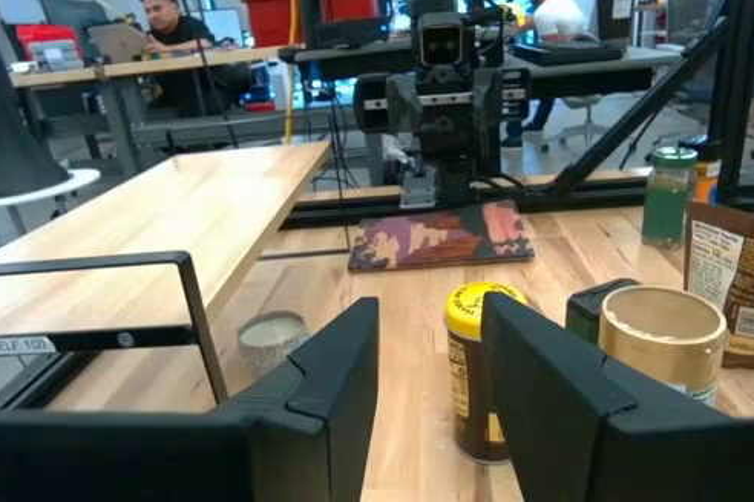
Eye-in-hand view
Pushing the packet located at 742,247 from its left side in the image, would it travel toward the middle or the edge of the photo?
The edge.
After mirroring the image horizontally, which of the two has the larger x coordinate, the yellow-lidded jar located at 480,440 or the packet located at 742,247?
The yellow-lidded jar.
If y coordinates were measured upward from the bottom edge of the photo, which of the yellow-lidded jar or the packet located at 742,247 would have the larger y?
The packet.
